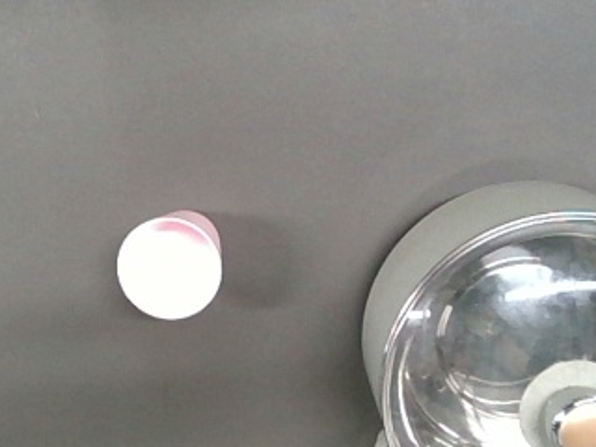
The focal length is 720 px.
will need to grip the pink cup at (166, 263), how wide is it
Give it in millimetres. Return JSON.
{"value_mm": 78}

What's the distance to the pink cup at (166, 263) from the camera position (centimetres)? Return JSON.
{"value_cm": 53}

